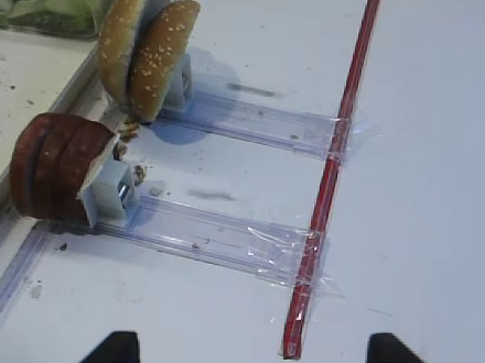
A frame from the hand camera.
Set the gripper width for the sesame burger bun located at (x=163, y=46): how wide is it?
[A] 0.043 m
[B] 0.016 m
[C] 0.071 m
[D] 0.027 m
D
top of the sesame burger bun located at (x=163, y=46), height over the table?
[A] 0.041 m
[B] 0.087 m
B
